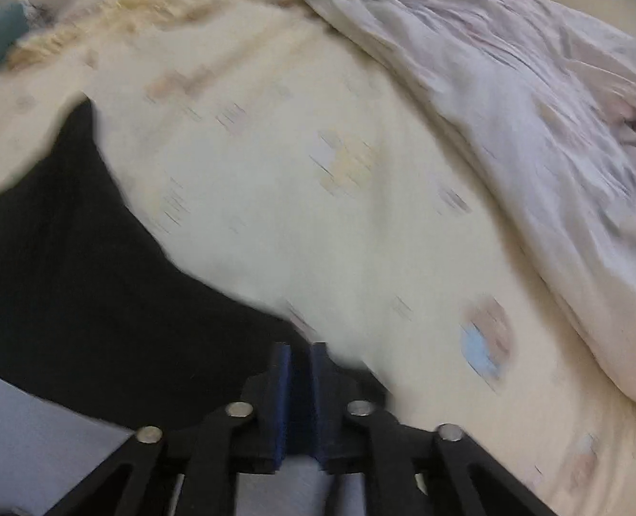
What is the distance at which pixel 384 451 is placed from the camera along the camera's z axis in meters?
0.060

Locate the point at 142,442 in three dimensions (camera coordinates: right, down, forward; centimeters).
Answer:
(-4.6, 4.8, 5.7)

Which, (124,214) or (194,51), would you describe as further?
(194,51)

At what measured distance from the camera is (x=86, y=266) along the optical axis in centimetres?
18.6

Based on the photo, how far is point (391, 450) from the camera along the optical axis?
61 millimetres

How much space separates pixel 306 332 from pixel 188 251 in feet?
0.341

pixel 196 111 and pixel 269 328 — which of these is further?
pixel 196 111

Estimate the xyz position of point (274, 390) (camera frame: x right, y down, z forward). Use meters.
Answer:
(-0.013, 0.042, 0.088)

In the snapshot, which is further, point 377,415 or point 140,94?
point 140,94

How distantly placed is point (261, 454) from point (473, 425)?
0.180 metres

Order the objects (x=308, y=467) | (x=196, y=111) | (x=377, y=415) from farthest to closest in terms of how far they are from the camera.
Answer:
(x=196, y=111), (x=308, y=467), (x=377, y=415)

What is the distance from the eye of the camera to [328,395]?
0.087 metres

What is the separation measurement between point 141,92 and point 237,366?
346 mm

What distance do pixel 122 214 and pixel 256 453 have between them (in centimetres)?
23.2

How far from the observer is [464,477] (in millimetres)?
49

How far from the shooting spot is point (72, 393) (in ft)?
0.471

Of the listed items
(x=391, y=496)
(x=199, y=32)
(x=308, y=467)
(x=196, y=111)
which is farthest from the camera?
(x=199, y=32)

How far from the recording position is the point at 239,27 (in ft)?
1.175

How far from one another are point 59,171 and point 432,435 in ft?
1.248

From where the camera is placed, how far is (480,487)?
1.90 inches

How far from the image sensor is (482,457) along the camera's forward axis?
5.4 cm

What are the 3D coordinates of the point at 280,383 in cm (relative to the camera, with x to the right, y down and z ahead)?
(-1.2, 4.1, 9.1)

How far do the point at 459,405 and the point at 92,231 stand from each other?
323 mm
